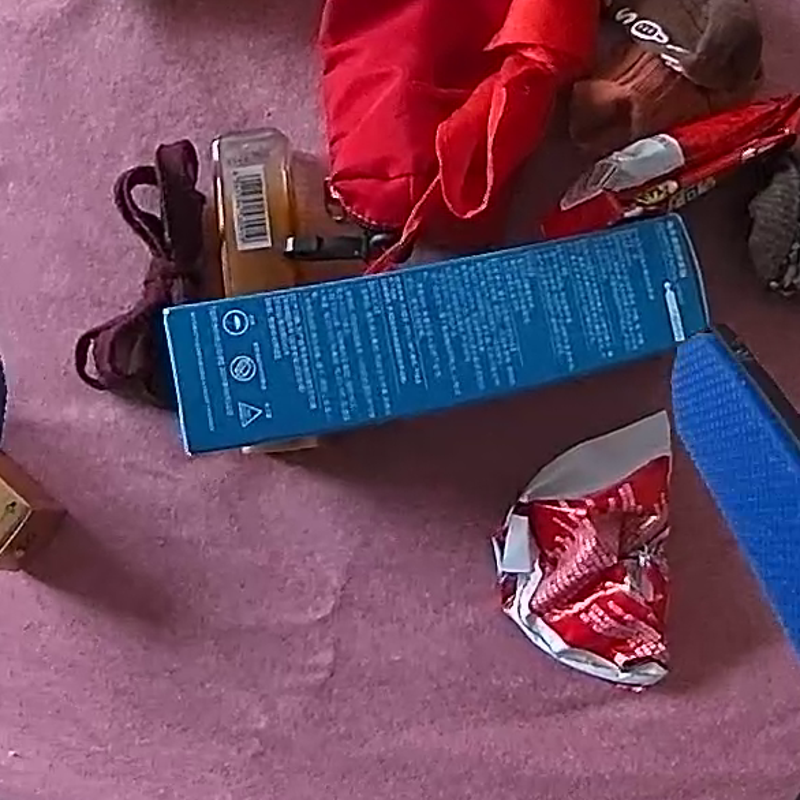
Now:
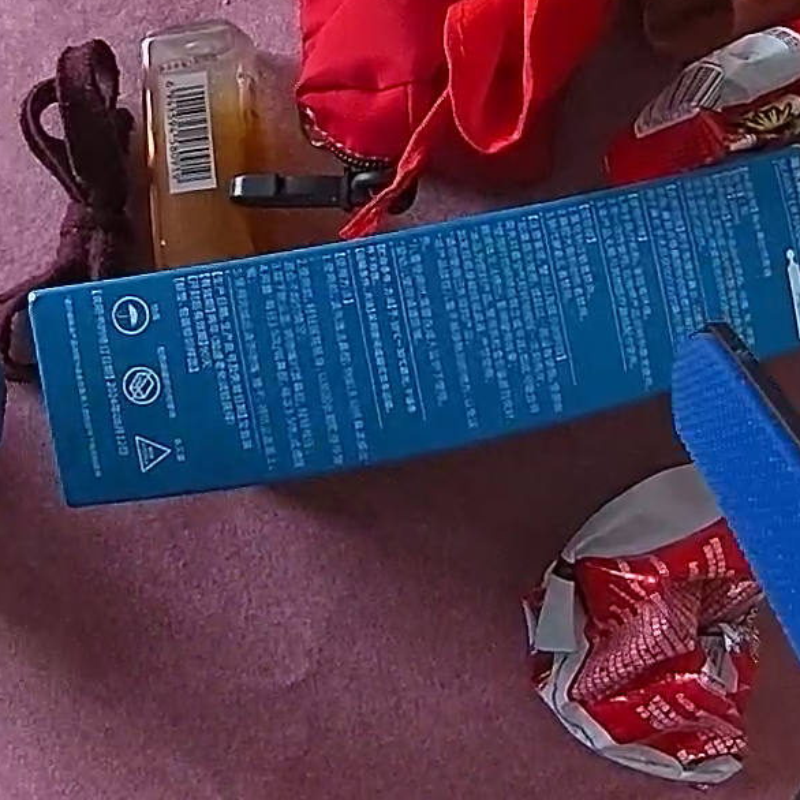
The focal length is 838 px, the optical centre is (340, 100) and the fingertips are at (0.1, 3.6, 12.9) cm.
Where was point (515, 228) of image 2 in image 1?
[481, 267]
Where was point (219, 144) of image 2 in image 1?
[272, 215]
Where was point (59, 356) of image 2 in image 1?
[186, 351]
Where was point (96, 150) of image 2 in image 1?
[185, 219]
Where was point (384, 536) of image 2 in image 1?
[387, 496]
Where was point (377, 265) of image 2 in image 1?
[394, 289]
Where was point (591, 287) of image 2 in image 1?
[532, 304]
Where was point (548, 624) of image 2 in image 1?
[511, 552]
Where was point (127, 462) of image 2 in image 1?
[233, 420]
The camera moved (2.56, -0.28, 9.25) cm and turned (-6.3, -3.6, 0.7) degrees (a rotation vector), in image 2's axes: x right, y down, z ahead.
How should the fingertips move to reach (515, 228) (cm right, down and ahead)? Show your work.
Match in image 1: (481, 267)
Lens distortion: small
With the camera's turn undone = (481, 267) rotated by (6.3, 3.6, -0.7) degrees = (535, 172)
Parallax in y = 172 - 228 = -56 px
Pixels from centre = 172 - 100 = 72 px
Depth = (focal length × move down - pixels from centre × move ahead) / parallax = (838 × (-0.28) - 72 × 9.25) / (-56) = (-234.64 - 666) / (-56) = -900.64 / (-56) = 16.1 cm
Right of the camera = (x - centre x) × depth / focal length = (515 - 340) × 16.1 / 838 = 3.4 cm
Down from the camera = (y - centre y) × depth / focal length = (228 - 100) × 16.1 / 838 = 2.5 cm
Offset = (right, down, depth) - fingertips = (3.4, 2.5, 16.1) - (0.1, 3.6, 12.9) = (3.3, -1.1, 3.2) cm
Between the fingers? no
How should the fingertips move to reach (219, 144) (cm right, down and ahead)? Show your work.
Match in image 1: (272, 215)
Lens distortion: small
With the camera's turn undone = (272, 215) rotated by (6.3, 3.6, -0.7) degrees = (326, 122)
Parallax in x = 326 - 219 = 107 px
Pixels from centre = 326 - 340 = -14 px
Depth = (focal length × move right - pixels from centre × move ahead) / parallax = (838 × 2.56 - (-14) × 9.25) / 107 = (2145.28 - (-129.5)) / 107 = 2274.78 / 107 = 21.3 cm
Right of the camera = (x - centre x) × depth / focal length = (219 - 340) × 21.3 / 838 = -3.1 cm
Down from the camera = (y - centre y) × depth / focal length = (144 - 100) × 21.3 / 838 = 1.1 cm
Offset = (right, down, depth) - fingertips = (-3.1, 1.1, 21.3) - (0.1, 3.6, 12.9) = (-3.2, -2.5, 8.4) cm
Between the fingers? no
